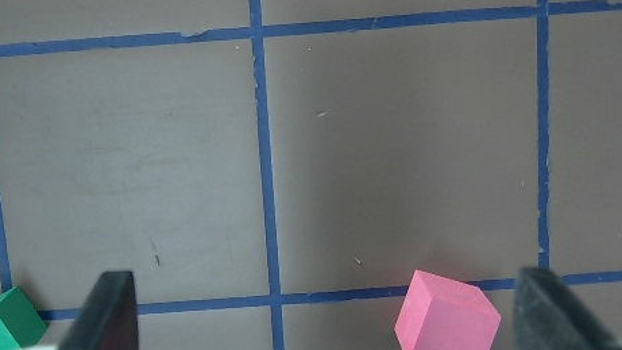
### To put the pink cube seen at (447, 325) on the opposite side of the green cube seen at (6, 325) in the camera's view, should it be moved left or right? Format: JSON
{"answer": "left"}

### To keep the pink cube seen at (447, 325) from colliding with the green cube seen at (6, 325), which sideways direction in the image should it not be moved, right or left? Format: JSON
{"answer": "left"}

